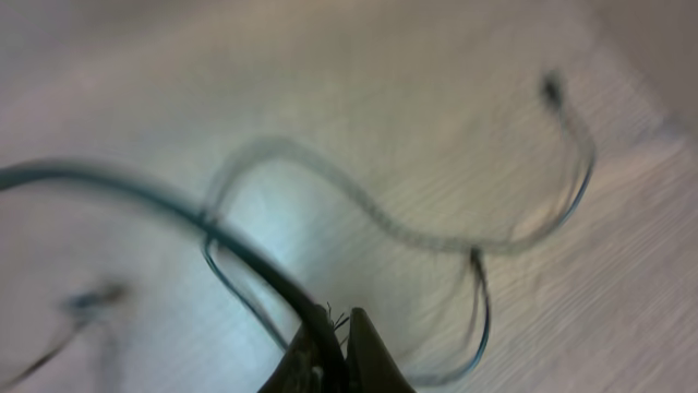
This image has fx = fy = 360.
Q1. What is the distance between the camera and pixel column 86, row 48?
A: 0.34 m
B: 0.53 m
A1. A

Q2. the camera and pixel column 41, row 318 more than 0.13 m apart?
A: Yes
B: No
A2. A

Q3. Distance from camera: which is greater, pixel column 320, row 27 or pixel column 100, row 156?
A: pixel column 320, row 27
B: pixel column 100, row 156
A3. A

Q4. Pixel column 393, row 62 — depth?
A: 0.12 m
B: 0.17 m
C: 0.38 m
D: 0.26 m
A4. C

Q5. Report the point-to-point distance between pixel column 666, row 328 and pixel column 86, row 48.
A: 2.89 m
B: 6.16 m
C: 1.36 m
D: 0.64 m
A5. D

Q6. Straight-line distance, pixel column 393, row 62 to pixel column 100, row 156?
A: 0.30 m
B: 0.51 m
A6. A

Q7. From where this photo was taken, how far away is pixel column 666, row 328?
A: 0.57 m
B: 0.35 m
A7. B

